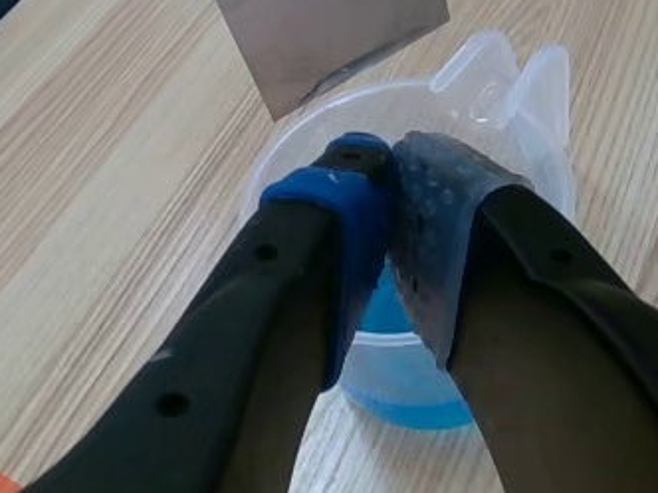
The nearer to the camera, of the spot at column 276, row 383 and the spot at column 437, row 464, is the spot at column 276, row 383.
The spot at column 306, row 313 is at a depth of 8.2 cm.
The camera's distance to the spot at column 280, row 266 comes out to 7.9 cm.
The spot at column 66, row 163 appears at a camera distance of 38.7 cm.
